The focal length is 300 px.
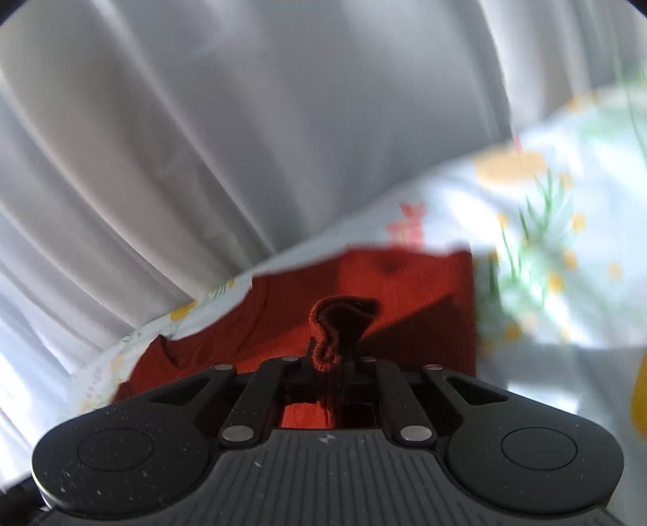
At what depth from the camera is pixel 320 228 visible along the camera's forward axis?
33.4 centimetres

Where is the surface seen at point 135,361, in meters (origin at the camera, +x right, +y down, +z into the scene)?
(-0.285, 0.129, 0.364)

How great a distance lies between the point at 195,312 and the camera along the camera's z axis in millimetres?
355

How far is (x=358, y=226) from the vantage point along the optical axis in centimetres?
29.2

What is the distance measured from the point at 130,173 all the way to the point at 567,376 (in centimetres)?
38.1

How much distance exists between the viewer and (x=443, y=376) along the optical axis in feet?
0.264

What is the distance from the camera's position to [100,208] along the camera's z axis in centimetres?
25.5

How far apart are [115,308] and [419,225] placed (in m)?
0.435

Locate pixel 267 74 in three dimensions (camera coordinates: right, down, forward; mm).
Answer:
(-55, -183, 225)

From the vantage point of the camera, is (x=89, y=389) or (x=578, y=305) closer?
(x=578, y=305)

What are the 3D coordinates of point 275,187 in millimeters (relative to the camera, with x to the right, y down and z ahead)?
(-54, -90, 295)

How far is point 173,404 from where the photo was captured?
0.217ft

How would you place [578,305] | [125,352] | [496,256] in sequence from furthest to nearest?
[125,352] > [496,256] > [578,305]

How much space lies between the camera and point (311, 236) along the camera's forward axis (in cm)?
34.0

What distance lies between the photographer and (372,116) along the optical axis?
0.264 meters

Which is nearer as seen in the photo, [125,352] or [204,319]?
[204,319]

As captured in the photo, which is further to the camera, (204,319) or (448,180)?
(204,319)

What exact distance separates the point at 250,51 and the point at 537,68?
29.7 centimetres

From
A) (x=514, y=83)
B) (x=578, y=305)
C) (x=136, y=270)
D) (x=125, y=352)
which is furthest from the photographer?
(x=125, y=352)

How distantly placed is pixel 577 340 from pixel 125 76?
0.397 meters

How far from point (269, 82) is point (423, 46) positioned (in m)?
0.158

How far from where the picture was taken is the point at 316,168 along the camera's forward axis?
28.6 cm

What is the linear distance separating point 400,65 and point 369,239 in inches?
7.09
